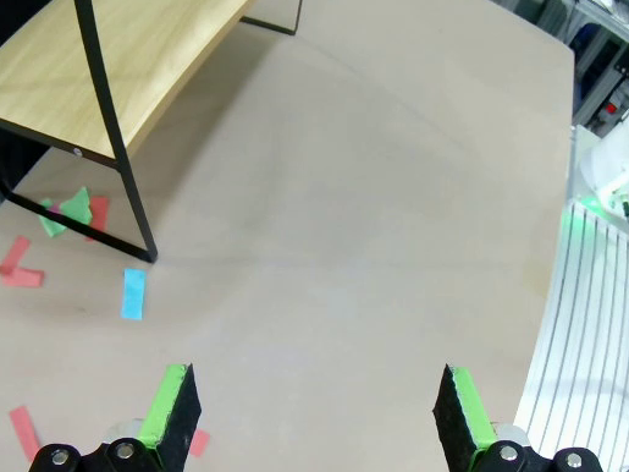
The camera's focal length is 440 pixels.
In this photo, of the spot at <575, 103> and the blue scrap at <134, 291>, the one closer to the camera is the blue scrap at <134, 291>.
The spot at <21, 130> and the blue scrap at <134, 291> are 0.19 m apart.
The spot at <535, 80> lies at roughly 0.68 m from the camera.
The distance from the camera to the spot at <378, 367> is 0.40 m.
